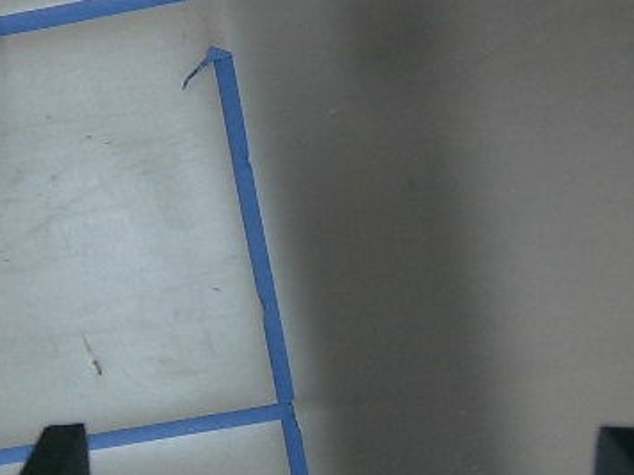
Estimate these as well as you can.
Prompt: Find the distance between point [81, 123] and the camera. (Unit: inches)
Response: 16.8 inches

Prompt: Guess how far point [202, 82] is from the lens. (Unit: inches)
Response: 16.7 inches

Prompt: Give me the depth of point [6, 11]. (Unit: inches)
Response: 16.0 inches

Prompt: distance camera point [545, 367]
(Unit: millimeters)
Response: 481 millimeters

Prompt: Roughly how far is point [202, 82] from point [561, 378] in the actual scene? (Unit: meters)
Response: 0.259 meters

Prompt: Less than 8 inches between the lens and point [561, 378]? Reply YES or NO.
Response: NO

